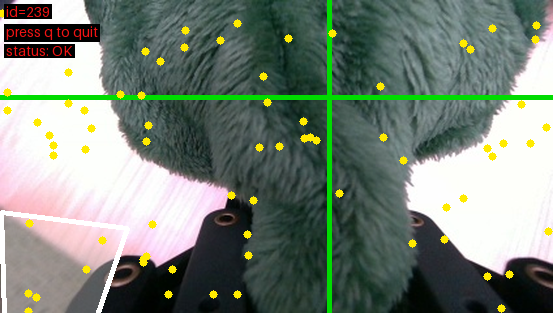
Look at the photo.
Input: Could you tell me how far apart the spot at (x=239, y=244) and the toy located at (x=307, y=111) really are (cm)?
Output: roughly 3.8 cm
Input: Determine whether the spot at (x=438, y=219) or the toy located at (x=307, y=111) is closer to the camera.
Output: the toy located at (x=307, y=111)
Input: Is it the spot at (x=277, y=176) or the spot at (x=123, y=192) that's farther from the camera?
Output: the spot at (x=123, y=192)
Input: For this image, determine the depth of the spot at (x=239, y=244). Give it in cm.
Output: roughly 7.4 cm
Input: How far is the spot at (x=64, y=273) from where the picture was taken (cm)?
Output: roughly 24.4 cm
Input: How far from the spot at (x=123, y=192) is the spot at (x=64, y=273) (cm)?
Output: roughly 8.2 cm
